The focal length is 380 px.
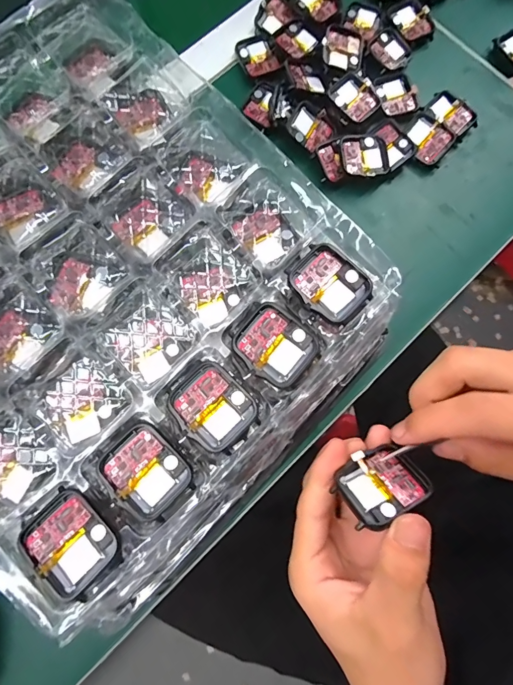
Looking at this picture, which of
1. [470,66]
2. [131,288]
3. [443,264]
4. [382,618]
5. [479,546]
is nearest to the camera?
[382,618]

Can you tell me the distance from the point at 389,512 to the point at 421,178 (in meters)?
0.293

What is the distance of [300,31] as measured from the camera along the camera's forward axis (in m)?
0.354

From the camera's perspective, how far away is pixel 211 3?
71.9 cm

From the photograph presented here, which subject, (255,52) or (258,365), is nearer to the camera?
(258,365)

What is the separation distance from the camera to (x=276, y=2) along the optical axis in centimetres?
36.4

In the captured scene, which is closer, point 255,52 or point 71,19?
point 71,19

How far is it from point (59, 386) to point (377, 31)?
42.2cm

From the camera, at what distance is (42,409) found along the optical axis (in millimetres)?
208

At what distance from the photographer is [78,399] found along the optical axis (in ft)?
0.682

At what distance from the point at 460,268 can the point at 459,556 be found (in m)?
0.231

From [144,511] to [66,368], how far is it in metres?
0.088

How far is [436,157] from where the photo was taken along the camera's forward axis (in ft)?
1.122

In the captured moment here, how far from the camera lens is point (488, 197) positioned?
1.112 ft

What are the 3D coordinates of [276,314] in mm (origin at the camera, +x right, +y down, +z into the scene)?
(11, -16, 220)

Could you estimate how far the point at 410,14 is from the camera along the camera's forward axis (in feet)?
1.210

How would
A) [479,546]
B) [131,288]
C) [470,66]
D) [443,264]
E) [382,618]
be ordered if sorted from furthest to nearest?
[470,66] > [443,264] > [479,546] > [131,288] > [382,618]

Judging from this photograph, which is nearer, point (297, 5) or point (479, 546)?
point (479, 546)

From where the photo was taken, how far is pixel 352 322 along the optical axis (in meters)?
0.219

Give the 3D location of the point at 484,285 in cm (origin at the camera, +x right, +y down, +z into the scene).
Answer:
(67.6, -16.8, 112.6)

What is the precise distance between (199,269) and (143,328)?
4.8 cm

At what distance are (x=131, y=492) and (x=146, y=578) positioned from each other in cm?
5.5

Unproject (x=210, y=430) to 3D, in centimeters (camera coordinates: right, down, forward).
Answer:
(-2.5, 4.8, 20.8)
